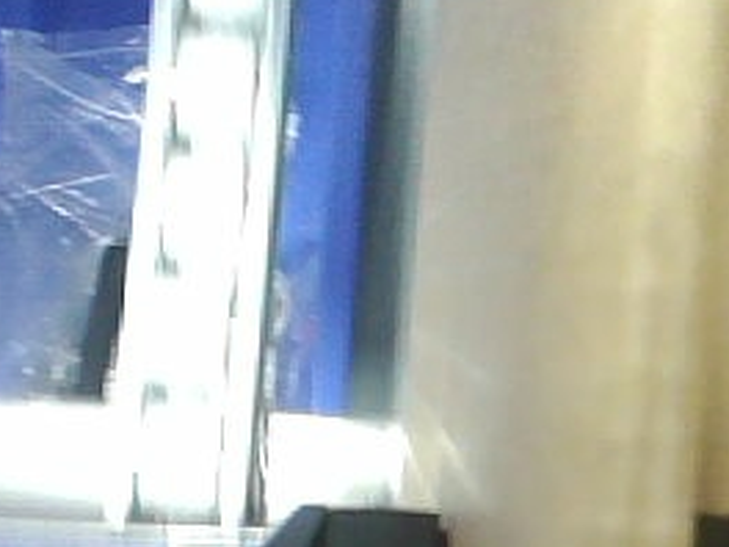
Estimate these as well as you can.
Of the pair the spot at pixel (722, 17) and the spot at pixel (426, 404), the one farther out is the spot at pixel (426, 404).
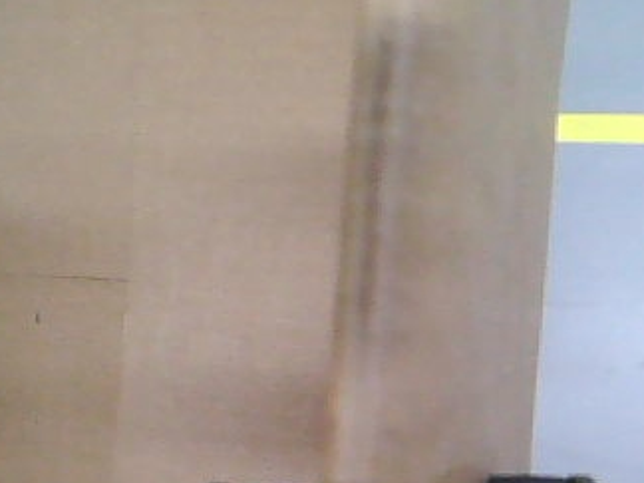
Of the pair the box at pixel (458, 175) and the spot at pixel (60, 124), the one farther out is the spot at pixel (60, 124).
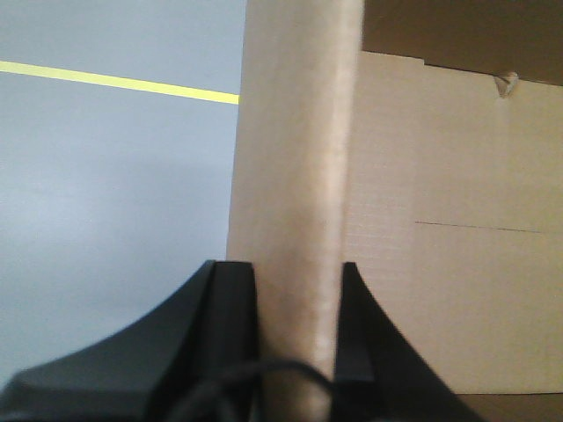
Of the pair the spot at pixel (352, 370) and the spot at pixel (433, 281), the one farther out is the spot at pixel (433, 281).
